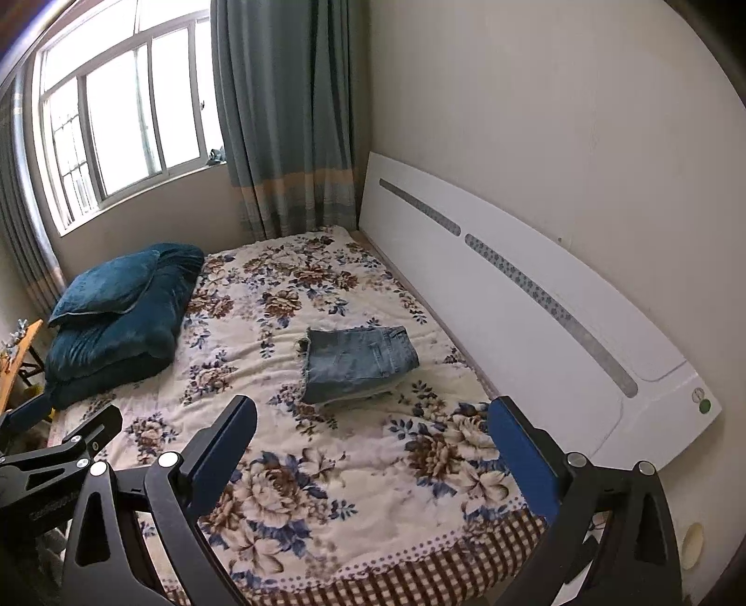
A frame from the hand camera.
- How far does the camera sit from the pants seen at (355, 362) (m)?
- The pants seen at (355, 362) sits about 0.816 metres away.
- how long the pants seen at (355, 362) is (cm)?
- Somewhere around 32.6 centimetres.
